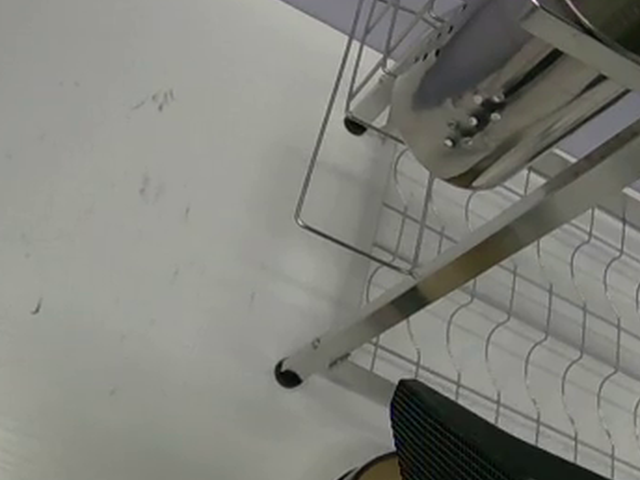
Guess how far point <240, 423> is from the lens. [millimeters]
523
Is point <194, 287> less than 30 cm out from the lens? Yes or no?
no
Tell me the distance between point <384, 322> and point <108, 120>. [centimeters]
28.1
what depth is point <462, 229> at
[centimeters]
70.5
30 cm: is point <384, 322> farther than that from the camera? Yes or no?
yes
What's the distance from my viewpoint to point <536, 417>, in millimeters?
651
